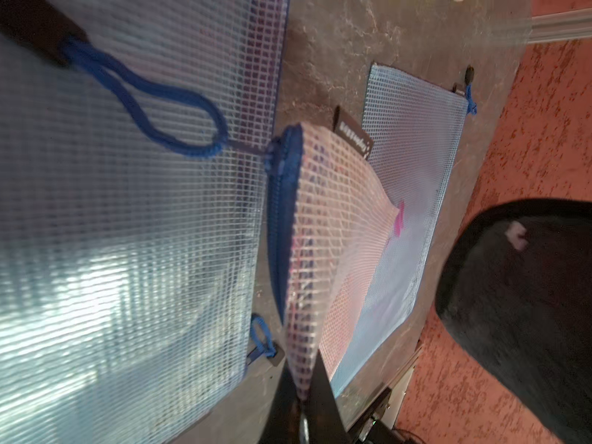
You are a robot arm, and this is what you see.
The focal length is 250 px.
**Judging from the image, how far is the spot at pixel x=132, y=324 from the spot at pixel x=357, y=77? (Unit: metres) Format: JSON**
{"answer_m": 0.19}

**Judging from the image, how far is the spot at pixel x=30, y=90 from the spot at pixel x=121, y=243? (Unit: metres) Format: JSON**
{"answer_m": 0.05}

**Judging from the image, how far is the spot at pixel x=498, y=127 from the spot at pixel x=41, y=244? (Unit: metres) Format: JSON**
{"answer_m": 0.76}

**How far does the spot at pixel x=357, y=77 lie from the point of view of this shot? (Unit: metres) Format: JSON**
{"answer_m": 0.17}

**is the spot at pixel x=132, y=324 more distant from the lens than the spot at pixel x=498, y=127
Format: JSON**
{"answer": false}

